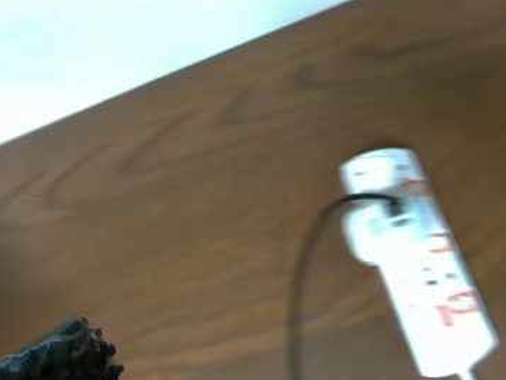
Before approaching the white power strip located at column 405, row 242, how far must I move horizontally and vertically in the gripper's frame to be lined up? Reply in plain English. The sideways and vertical offset from the gripper's axis to the white power strip located at column 405, row 242 is 2.9 in right and 5.4 in down.
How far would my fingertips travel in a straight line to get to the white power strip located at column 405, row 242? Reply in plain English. Straight-line range from the fingertips to the white power strip located at column 405, row 242: 11.6 in.
